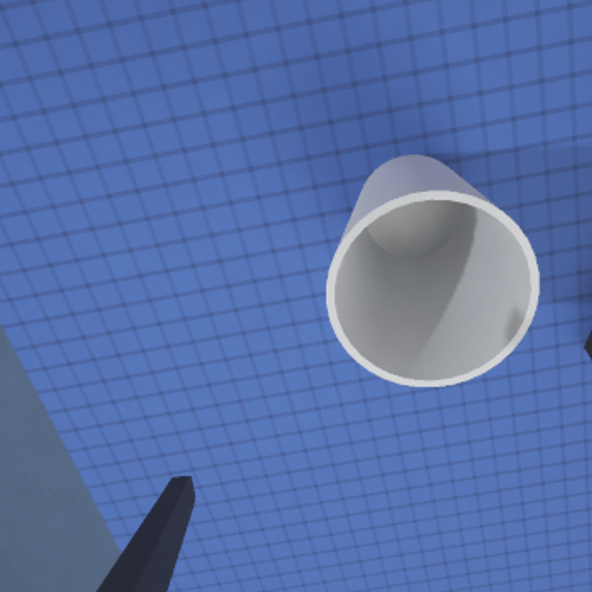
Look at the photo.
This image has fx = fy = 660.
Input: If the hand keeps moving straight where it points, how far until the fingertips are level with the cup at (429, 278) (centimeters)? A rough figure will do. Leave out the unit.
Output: 18
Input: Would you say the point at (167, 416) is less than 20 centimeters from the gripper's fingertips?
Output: No
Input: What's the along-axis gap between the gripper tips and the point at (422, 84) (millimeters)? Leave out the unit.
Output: 214
